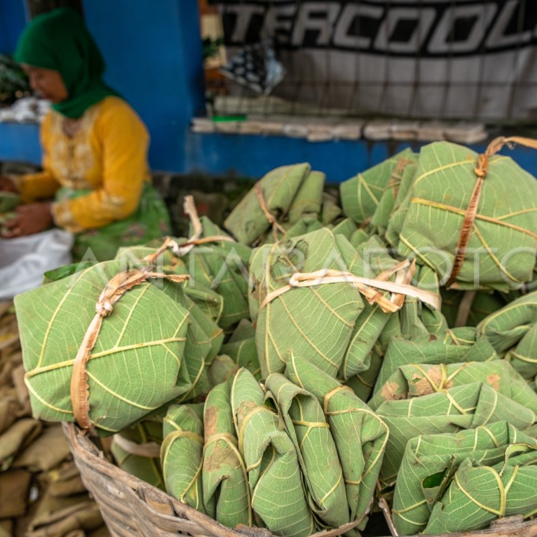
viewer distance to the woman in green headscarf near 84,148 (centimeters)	223.8
